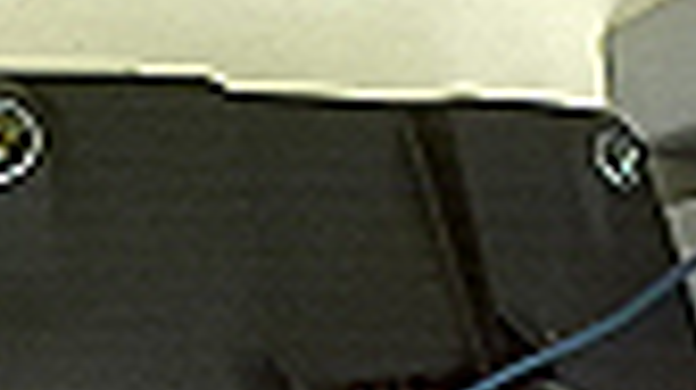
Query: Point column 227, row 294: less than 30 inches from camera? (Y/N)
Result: Y
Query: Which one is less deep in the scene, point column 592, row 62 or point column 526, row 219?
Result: point column 526, row 219
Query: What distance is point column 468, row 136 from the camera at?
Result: 25.3 inches
